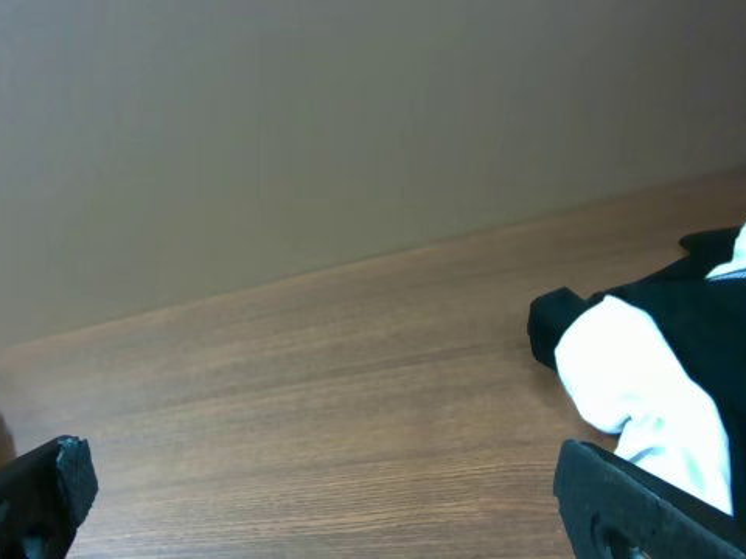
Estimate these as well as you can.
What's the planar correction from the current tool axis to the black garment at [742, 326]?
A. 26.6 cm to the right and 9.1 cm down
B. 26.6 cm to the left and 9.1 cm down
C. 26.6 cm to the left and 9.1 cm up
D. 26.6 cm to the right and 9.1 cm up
A
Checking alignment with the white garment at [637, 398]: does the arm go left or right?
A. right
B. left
A
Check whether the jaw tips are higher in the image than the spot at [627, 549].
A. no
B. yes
B
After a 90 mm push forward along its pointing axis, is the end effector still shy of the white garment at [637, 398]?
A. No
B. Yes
B
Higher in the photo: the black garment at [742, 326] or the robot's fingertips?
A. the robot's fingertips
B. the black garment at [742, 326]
B
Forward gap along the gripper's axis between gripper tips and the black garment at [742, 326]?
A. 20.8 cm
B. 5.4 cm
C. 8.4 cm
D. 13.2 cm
A
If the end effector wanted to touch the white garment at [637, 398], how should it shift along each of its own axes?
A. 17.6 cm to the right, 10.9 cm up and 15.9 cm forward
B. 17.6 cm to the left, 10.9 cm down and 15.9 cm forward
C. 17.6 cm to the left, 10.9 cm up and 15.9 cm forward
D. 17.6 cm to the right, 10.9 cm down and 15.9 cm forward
D
